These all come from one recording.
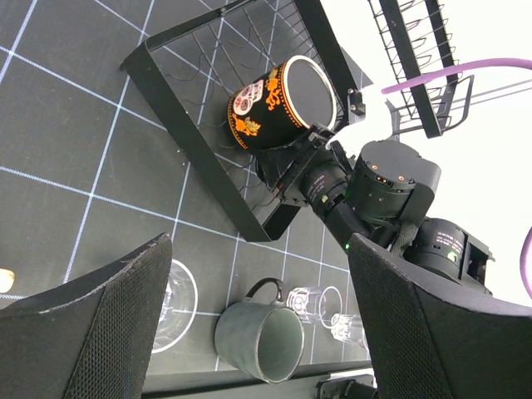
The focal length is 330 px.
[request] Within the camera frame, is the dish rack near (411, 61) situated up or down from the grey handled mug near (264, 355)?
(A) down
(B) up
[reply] B
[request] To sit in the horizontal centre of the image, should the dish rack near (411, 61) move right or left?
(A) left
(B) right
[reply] A
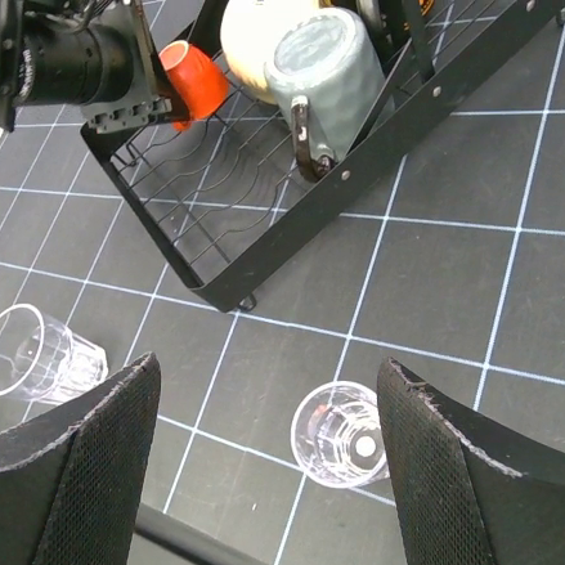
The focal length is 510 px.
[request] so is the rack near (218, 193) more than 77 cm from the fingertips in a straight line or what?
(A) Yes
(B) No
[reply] B
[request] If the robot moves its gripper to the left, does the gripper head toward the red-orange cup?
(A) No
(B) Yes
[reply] B
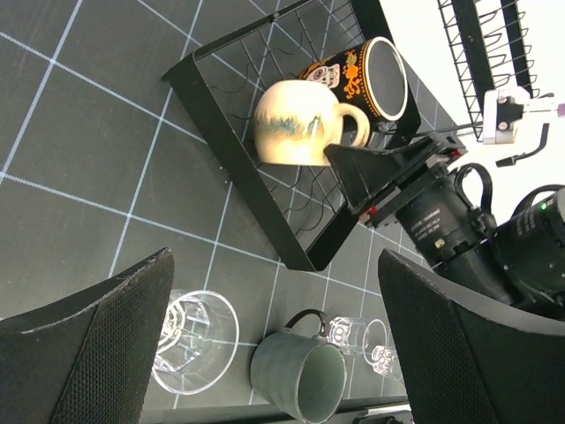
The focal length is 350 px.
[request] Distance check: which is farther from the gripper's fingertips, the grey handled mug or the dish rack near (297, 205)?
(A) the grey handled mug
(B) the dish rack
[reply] B
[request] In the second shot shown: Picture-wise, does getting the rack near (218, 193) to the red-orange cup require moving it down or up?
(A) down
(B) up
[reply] B
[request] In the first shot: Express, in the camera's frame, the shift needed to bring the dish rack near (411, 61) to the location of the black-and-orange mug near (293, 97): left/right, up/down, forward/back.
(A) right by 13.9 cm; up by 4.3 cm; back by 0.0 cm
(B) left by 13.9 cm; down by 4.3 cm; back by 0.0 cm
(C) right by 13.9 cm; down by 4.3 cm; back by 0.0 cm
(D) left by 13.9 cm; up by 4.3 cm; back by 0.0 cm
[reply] B
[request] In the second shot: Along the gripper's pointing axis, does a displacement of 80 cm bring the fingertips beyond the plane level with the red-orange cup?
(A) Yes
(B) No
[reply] A
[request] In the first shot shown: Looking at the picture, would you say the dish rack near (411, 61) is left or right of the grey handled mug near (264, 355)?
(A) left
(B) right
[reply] B
